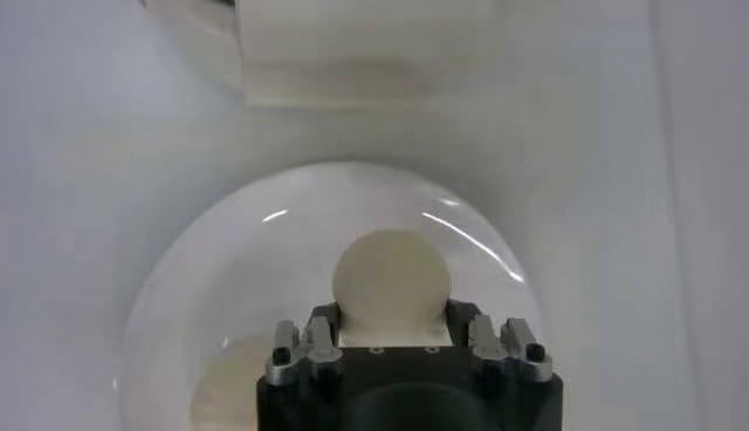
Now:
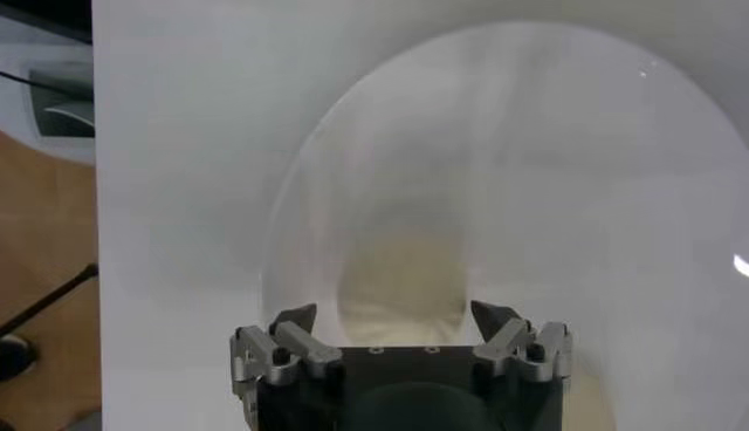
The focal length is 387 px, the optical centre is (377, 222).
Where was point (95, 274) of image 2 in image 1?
out of view
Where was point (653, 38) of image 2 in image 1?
[418, 152]
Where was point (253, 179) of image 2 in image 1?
[108, 320]
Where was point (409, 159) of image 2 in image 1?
[240, 281]
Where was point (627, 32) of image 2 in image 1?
[398, 151]
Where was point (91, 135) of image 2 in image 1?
out of view
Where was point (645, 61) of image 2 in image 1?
[406, 178]
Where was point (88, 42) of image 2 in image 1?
out of view
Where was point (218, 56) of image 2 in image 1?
[60, 222]
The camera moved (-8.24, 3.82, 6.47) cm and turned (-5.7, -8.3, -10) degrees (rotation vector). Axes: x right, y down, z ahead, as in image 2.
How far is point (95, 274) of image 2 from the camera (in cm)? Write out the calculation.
Match in image 1: out of view, so can't triangulate
Depth by eye ≈ 96.7 cm
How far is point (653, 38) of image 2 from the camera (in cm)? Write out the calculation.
Match in image 1: (418, 152)
Lens distortion: small
Without the rotation = (418, 152) rotated by (5.7, 8.3, 10) degrees = (493, 123)
Shift in x = 493 − 653 = -160 px
Pixels from centre = 493 − 377 = 116 px
Depth = (focal length × move right − pixels from centre × move ahead) ÷ shift = (387 × (-8.24) − 116 × 6.47) ÷ (-160) = (-3188.88 − 750.52) ÷ (-160) = -3939.4 ÷ (-160) = 24.6 cm
